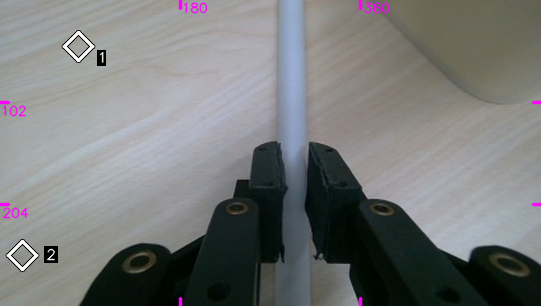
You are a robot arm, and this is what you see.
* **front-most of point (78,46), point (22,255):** point (22,255)
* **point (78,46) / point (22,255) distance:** 3.8 inches
